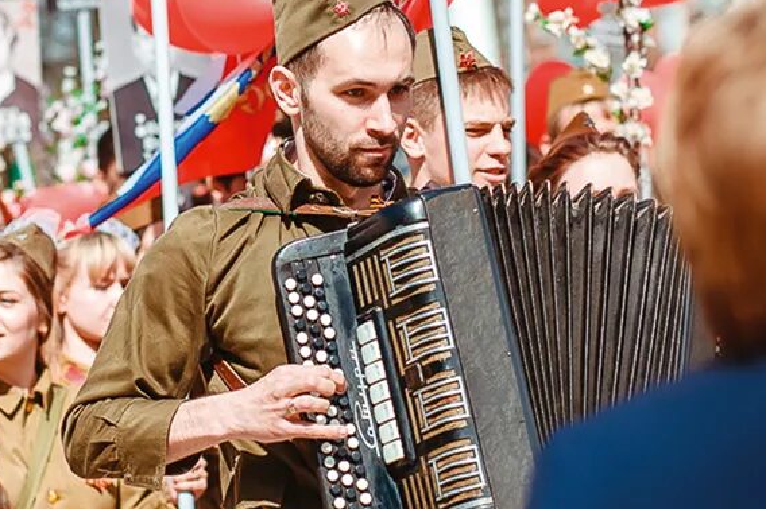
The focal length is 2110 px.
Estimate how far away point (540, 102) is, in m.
9.477
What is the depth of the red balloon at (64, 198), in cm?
917.2
